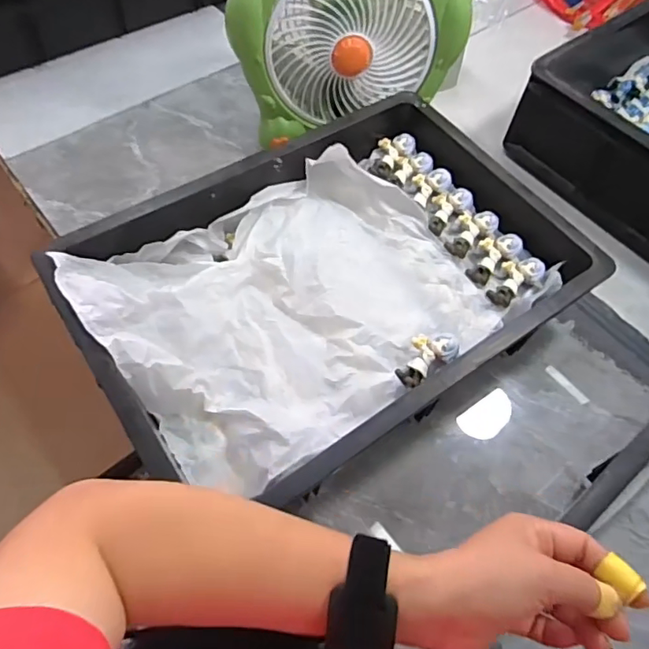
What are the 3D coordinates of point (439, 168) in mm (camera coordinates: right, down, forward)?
(130, -176, 595)

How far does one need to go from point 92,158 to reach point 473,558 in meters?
0.615

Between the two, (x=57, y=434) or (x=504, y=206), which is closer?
(x=504, y=206)

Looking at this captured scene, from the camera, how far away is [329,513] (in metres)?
0.453

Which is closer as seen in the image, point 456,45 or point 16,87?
point 456,45

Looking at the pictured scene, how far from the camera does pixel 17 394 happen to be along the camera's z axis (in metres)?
1.531

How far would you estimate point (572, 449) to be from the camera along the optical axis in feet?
1.628

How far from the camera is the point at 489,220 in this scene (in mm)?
568

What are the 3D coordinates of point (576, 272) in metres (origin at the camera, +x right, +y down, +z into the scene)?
(0.240, -0.049, 0.500)

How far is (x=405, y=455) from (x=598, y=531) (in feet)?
0.550

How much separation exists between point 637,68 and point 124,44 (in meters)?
0.733

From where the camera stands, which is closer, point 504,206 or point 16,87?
point 504,206

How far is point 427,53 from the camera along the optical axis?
1.899 feet

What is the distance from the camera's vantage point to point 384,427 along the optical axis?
40.9cm

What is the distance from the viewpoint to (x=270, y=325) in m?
0.494

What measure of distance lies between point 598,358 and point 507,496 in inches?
7.30

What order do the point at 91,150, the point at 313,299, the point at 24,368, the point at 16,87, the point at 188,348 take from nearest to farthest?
the point at 188,348
the point at 313,299
the point at 91,150
the point at 16,87
the point at 24,368

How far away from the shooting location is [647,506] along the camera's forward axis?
445 mm

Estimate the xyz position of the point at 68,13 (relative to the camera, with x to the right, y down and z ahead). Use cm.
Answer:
(-33.9, -41.1, 69.6)

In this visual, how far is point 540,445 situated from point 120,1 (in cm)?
78.3

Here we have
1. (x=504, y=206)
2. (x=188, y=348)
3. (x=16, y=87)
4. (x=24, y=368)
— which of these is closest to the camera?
(x=188, y=348)

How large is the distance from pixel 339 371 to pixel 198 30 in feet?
1.990

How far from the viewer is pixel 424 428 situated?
50.0cm
